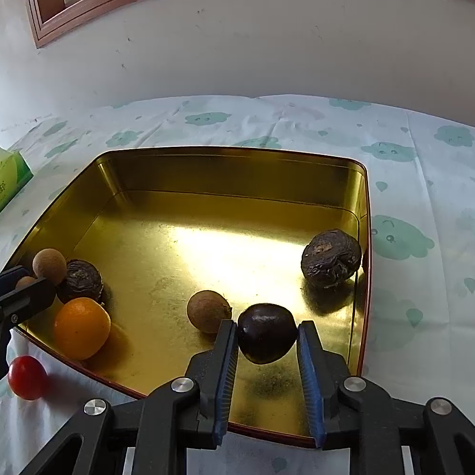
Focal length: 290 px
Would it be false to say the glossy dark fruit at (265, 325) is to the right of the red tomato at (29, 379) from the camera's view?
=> No
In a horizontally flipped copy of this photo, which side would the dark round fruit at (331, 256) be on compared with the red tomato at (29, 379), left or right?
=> Left
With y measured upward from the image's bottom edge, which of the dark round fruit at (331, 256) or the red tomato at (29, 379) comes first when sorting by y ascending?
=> The red tomato
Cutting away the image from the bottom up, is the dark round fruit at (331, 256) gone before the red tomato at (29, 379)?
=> No
